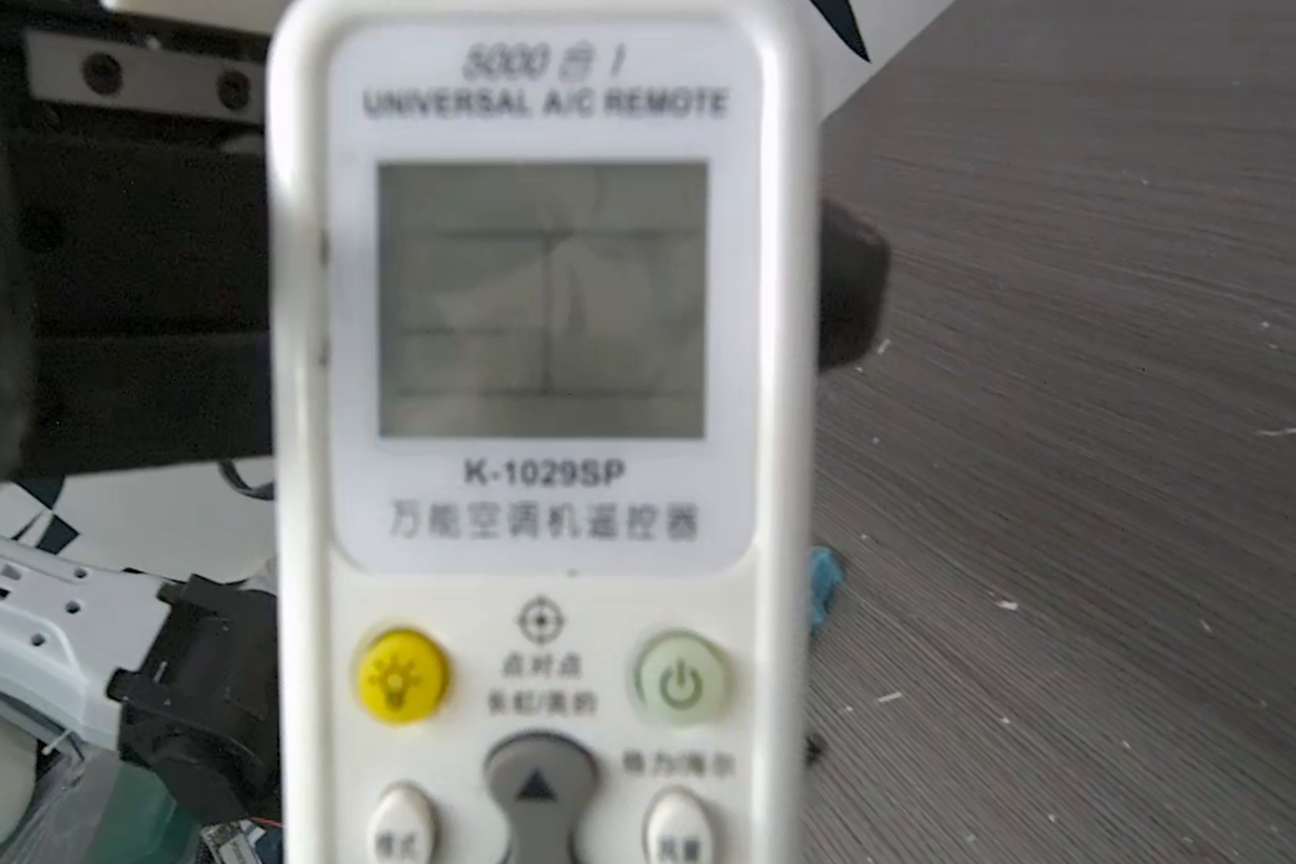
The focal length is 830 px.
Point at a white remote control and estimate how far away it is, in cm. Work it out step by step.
Position in the image: (540, 138)
Opposite edges: (281, 595), (806, 591)
Size in the image = √((806 - 281)² + (595 - 591)²) = 525 px
Real size ≈ 4.7 cm
Depth = focal length · real size / size in the image = 830 · 4.7 / 525 = 7.4 cm
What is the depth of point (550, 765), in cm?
7.3
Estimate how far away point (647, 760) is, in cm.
7.4
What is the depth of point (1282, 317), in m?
0.341
